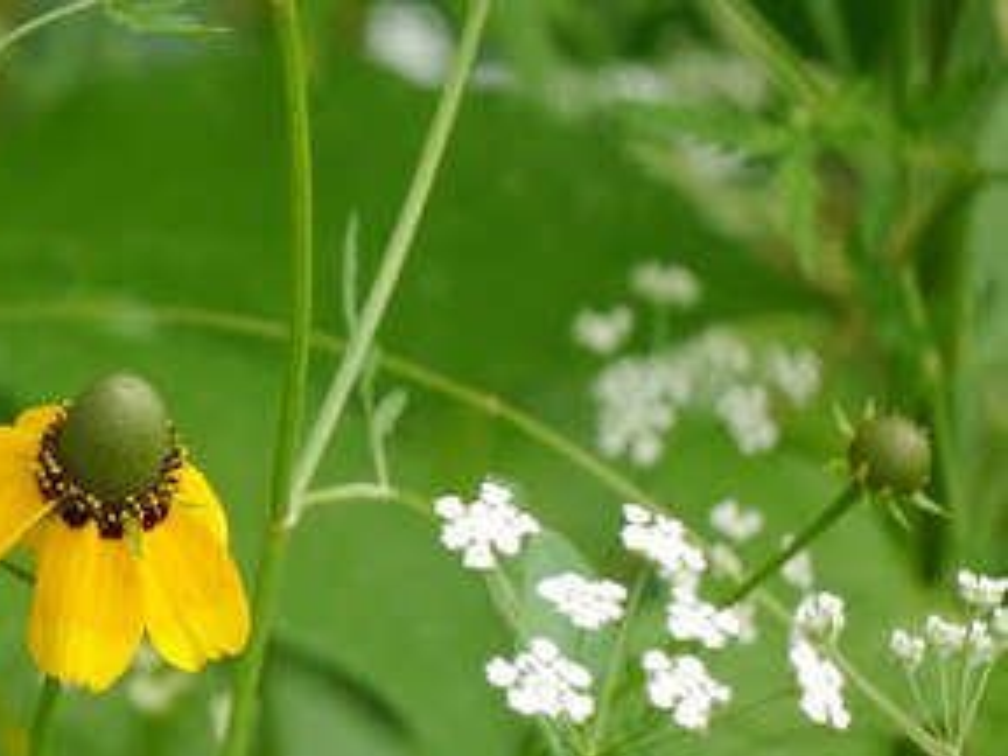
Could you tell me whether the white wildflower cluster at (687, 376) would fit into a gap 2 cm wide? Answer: No.
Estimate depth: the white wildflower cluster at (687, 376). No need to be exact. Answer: 45 cm.
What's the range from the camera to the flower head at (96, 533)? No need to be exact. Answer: 32 cm.
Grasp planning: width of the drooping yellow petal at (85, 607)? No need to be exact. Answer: 1 cm.
